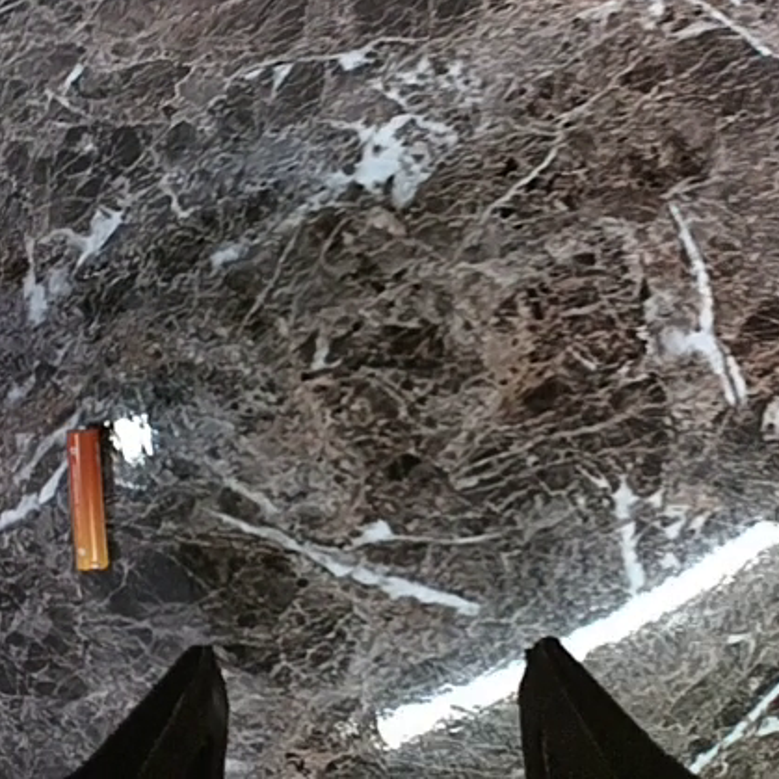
**Question:** Current distance from fingertips to the battery at (84, 443), in centimetres? Round it. Number only.
**Answer:** 12

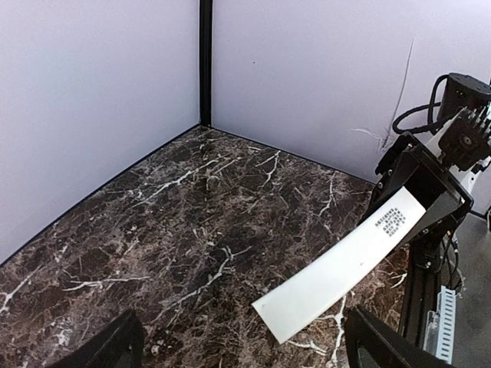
**Question:** Current distance from fingertips to the white cover strip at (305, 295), in centimetres? Round it. Number only.
**Answer:** 6

